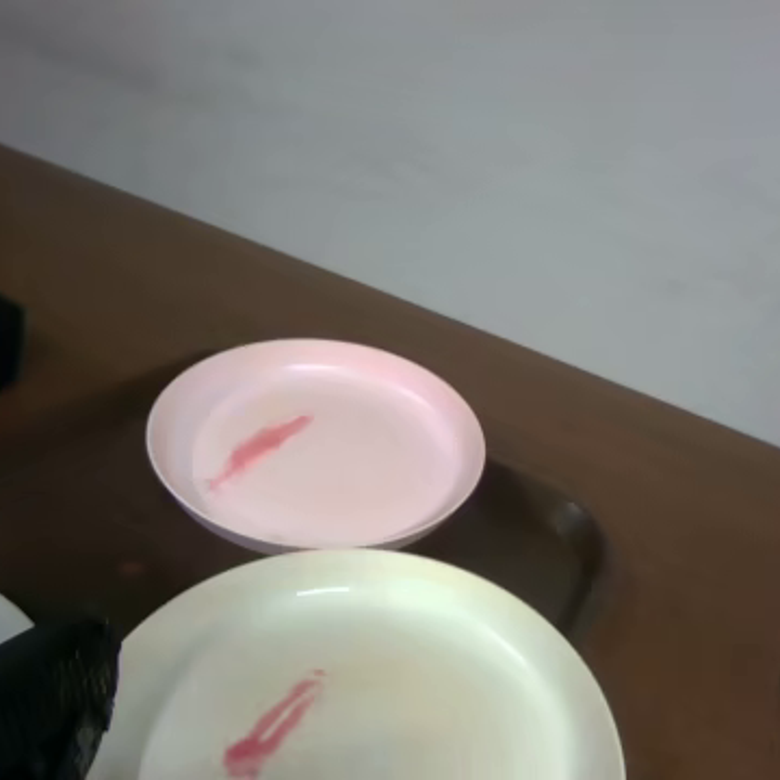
Horizontally, the gripper falls on this side of the smeared plate at (315, 443) in the photo: right
Side of the gripper the brown tray at (46, 512) is on (as seen in the image): left
